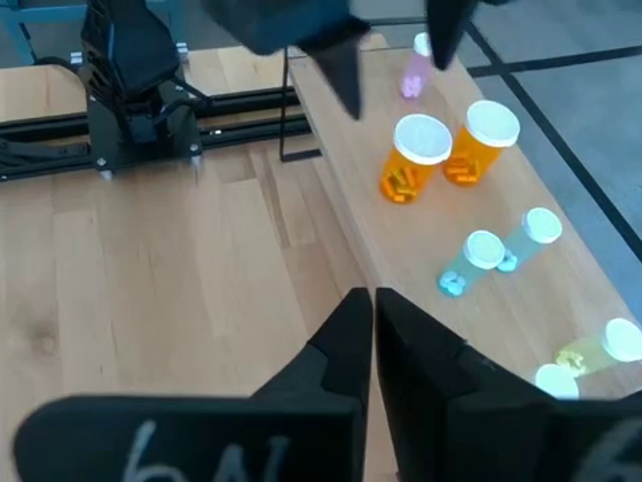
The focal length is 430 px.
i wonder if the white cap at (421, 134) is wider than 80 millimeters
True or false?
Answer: False
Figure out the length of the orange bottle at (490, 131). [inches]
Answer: 3.0 inches
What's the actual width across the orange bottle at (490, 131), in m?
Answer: 0.039 meters
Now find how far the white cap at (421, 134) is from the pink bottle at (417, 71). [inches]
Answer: 4.9 inches
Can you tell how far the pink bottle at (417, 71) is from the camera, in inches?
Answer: 16.9 inches
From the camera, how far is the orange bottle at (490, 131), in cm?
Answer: 35.1 centimeters
